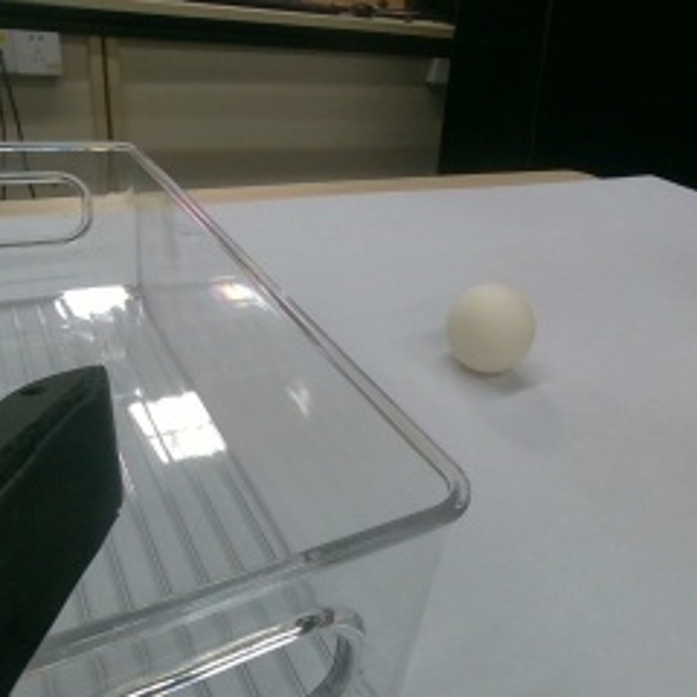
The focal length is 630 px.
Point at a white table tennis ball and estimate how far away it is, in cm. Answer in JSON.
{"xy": [489, 323], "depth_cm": 27.0}
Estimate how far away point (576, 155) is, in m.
1.324
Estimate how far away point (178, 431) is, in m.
0.231
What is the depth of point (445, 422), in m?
0.254
